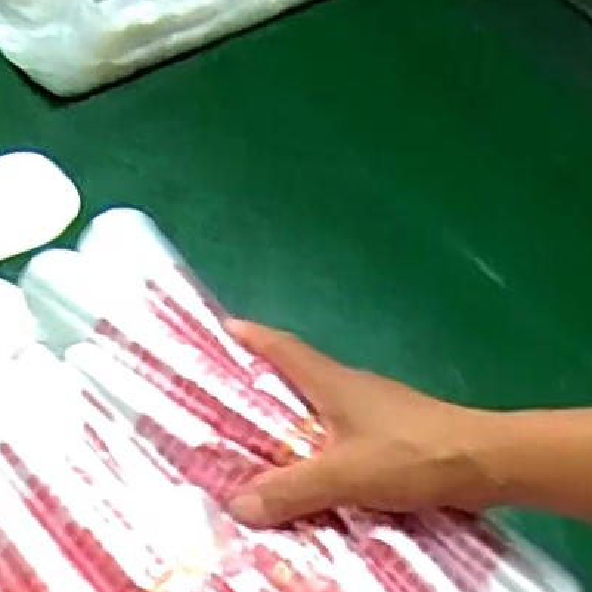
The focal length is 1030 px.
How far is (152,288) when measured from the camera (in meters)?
0.53

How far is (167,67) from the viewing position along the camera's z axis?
743mm

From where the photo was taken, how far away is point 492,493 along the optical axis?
455 millimetres

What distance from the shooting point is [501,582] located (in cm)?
47.8

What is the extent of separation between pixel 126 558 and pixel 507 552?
0.556 feet

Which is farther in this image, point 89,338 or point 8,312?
point 8,312

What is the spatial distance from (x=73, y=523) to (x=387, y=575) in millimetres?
138

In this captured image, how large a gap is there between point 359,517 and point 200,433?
8.1 cm

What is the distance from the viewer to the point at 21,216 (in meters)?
0.63

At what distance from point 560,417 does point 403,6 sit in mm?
458

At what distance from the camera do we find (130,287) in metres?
0.53

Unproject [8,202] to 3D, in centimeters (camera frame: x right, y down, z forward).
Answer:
(-18.1, -5.8, 63.0)

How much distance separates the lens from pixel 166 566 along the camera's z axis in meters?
0.45

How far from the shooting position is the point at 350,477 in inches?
18.23

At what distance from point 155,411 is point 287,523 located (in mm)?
79

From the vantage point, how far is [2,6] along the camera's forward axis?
27.84 inches

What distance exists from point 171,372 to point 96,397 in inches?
1.52

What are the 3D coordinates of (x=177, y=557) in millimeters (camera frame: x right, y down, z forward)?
(-52, 112, 455)

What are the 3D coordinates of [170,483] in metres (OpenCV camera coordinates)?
(-0.058, 0.085, 0.475)
